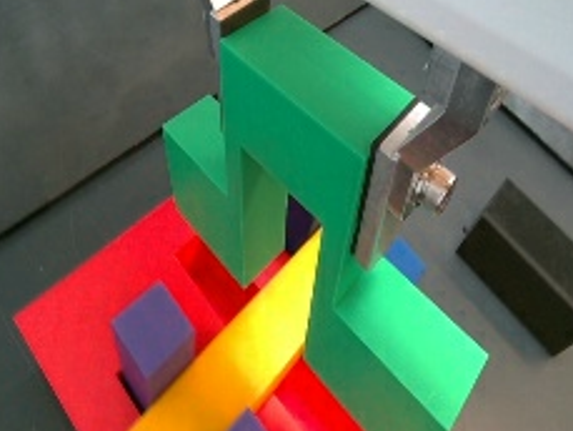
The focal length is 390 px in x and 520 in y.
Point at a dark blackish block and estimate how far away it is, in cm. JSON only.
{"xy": [534, 266], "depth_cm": 36.0}
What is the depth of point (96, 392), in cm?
23.2
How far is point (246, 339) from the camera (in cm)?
23.6
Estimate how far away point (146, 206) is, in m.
0.360
